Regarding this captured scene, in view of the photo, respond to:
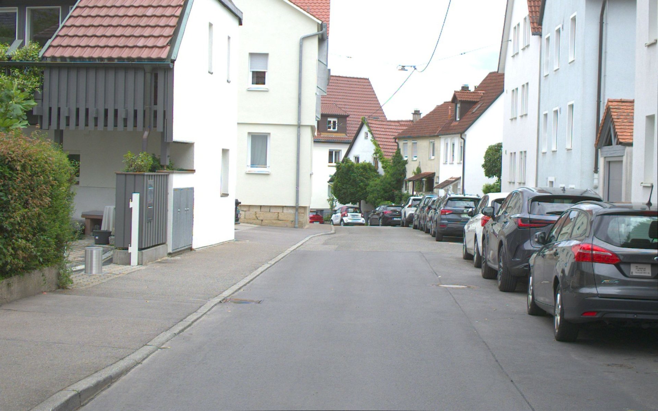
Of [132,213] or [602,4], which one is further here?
[602,4]

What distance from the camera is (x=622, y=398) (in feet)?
29.4

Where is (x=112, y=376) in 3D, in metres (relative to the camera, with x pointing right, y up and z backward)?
(-1.64, -1.33, -9.00)

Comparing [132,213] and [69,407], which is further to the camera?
[132,213]

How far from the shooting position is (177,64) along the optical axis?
74.6 ft

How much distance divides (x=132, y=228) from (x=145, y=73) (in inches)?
141

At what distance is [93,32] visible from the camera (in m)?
24.0

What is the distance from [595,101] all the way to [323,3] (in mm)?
16917

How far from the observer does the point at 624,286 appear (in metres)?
11.4

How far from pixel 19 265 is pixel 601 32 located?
25.0 meters

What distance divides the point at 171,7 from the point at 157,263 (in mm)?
5781

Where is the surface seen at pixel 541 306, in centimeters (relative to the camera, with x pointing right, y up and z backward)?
(273, -133, -1492)

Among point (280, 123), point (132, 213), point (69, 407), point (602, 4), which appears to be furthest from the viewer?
point (280, 123)

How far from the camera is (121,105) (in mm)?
23030

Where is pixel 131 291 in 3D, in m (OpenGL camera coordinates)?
(-2.67, -1.22, -16.03)

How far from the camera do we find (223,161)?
27001mm

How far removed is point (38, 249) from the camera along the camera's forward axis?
13.6m

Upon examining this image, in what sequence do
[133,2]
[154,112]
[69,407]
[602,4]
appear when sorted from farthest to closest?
[602,4] > [133,2] > [154,112] > [69,407]

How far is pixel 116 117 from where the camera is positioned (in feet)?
76.3

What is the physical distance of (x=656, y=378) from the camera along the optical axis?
10.2m

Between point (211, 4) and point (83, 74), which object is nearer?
point (83, 74)

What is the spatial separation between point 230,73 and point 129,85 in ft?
15.7

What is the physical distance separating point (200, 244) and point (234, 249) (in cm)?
181
